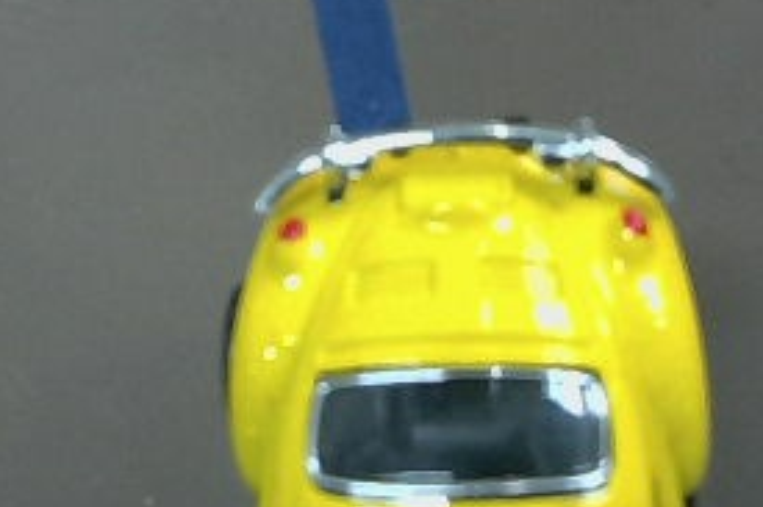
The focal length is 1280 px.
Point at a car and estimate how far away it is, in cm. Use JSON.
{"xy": [470, 405], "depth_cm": 11.2}
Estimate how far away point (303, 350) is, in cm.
11.8
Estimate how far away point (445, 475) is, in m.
0.11
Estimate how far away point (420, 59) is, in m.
0.17
